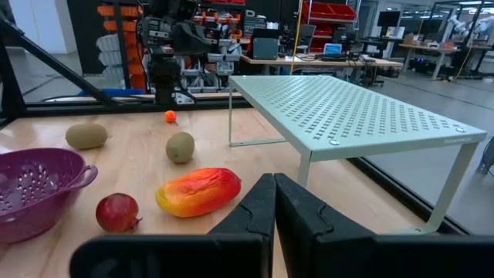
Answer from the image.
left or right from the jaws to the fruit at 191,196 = left
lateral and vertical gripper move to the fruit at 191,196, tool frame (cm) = left 8.9, down 13.4
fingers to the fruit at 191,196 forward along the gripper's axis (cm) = 19.0
